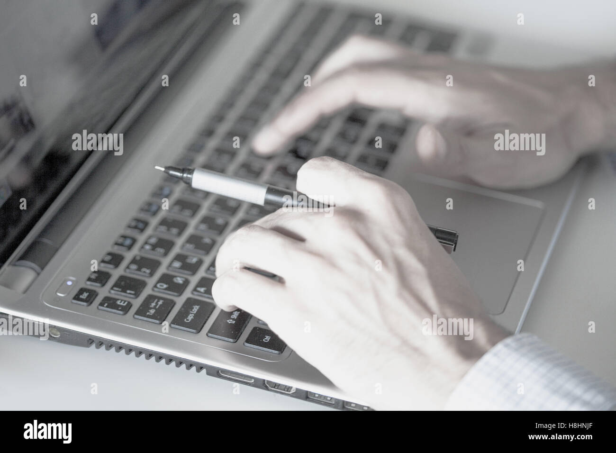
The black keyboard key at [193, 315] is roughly 0.013 m across.
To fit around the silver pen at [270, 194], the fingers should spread 0.008 m.
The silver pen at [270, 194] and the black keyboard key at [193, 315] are 0.060 m apart.
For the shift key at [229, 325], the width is 0.014 m.
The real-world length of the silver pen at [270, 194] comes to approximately 0.132 m.
